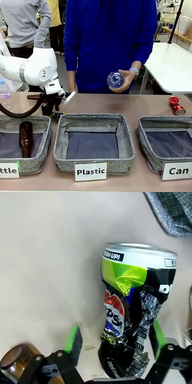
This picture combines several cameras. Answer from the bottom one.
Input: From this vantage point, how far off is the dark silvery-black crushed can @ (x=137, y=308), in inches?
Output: 3.8 inches
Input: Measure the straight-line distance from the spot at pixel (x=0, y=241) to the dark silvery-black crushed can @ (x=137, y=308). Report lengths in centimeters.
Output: 15.2 centimeters
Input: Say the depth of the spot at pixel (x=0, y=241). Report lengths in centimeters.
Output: 13.0 centimeters
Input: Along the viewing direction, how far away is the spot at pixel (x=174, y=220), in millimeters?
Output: 107 millimeters
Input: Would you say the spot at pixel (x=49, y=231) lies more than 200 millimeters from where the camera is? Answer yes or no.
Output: No
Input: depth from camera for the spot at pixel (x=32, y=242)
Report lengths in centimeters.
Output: 13.0 centimeters
